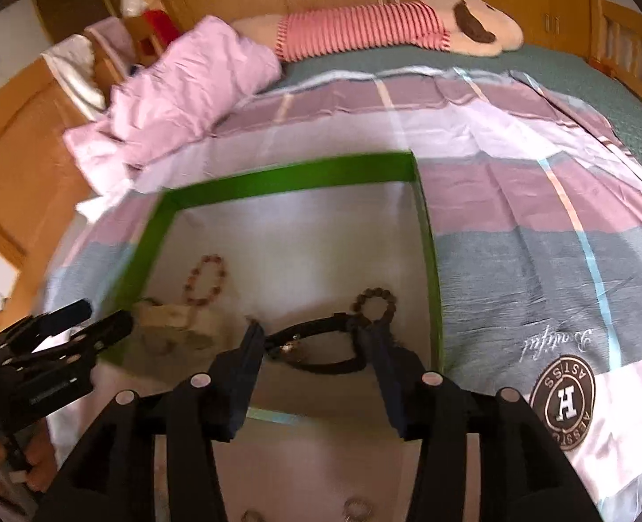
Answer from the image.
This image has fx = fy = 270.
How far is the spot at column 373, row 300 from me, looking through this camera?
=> 8.6 inches
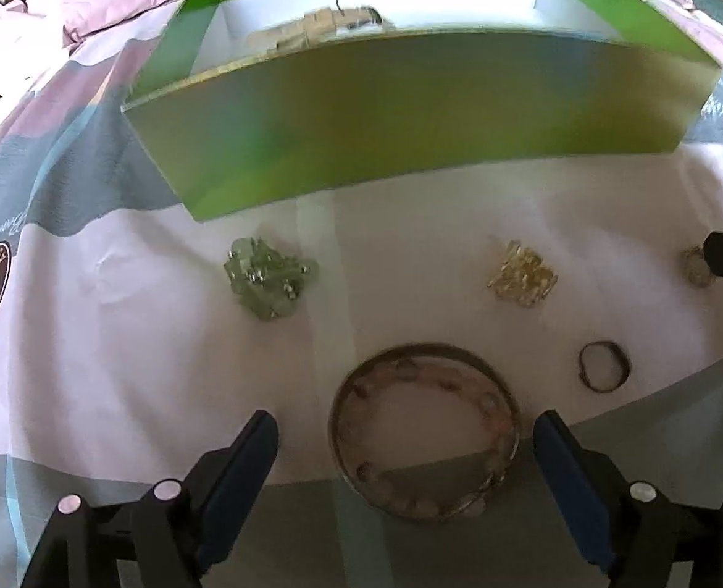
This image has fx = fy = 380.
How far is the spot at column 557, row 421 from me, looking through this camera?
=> 3.7 inches
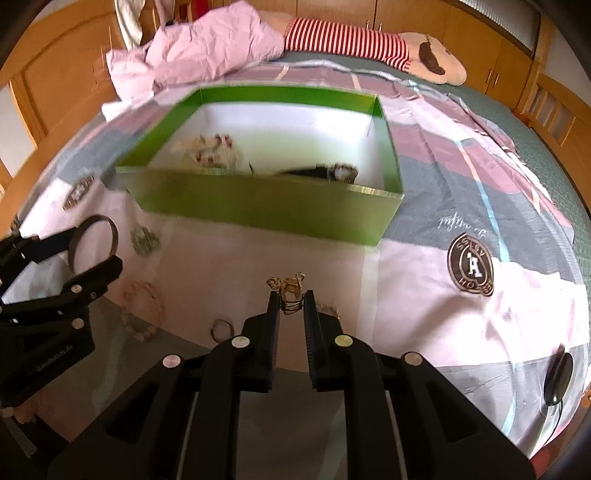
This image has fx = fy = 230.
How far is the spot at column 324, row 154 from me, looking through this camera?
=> 11.1 inches
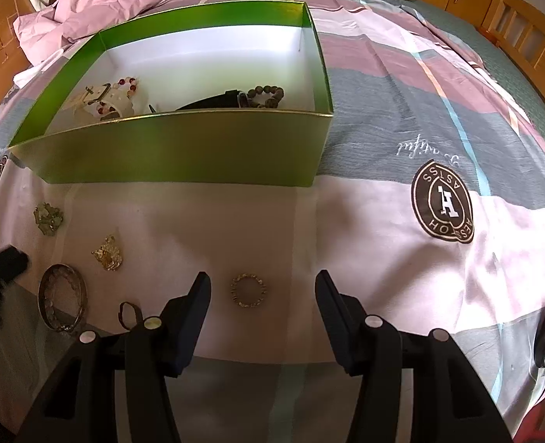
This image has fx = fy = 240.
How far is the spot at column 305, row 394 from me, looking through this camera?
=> 4.7 inches
